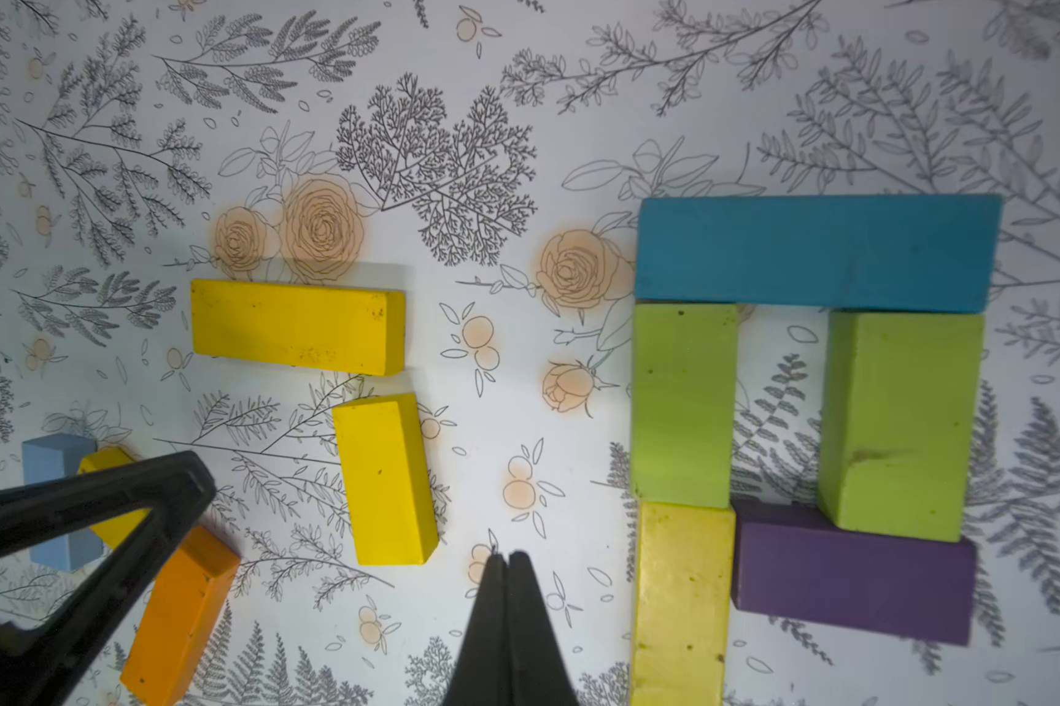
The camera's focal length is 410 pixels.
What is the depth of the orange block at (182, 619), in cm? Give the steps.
Physical span ~ 3.1 cm
Edge pixels: (147, 606), (210, 630)
Span in pixels = sqrt((210 - 147)**2 + (630 - 606)**2) = 67 px
Depth = focal length * physical span / span in pixels = 410 * 3.1 / 67 = 19.0 cm
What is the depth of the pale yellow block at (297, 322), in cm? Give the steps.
Physical span ~ 2.9 cm
Edge pixels: (295, 365), (300, 286)
Span in pixels = sqrt((300 - 295)**2 + (365 - 286)**2) = 79 px
Depth = focal length * physical span / span in pixels = 410 * 2.9 / 79 = 15.1 cm
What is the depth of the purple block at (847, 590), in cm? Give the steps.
Physical span ~ 2.8 cm
Edge pixels: (842, 625), (857, 532)
Span in pixels = sqrt((857 - 842)**2 + (625 - 532)**2) = 94 px
Depth = focal length * physical span / span in pixels = 410 * 2.8 / 94 = 12.2 cm
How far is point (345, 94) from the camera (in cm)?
16.4
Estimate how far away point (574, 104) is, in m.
0.14
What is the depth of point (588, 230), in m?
0.15
